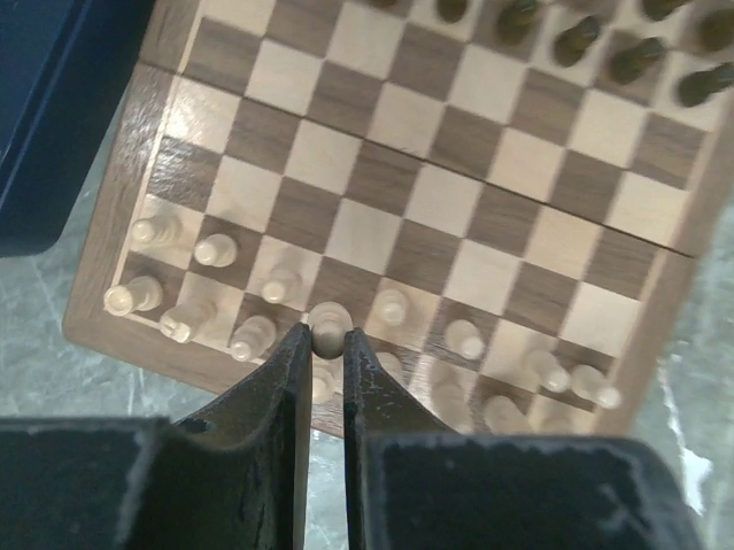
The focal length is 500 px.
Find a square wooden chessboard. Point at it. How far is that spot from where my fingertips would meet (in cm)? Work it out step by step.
Where the fingertips would meet: pixel (332, 336), depth ≈ 14.9 cm
Square wooden chessboard: pixel (440, 168), depth ≈ 23.7 cm
Forward = object depth - fingertip depth = 23.7 - 14.9 = 8.8 cm
Right of the fingertips ≈ 4.8 cm
Down from the fingertips ≈ -7.0 cm
Straight-line distance = √(forward² + right² + down²) = √(8.8² + 4.8² + (-7.0)²) = 12.2 cm
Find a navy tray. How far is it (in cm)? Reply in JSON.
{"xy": [0, 72], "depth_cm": 26.1}
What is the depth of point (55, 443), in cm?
3.4
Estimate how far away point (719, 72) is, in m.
0.208
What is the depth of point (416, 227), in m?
0.240
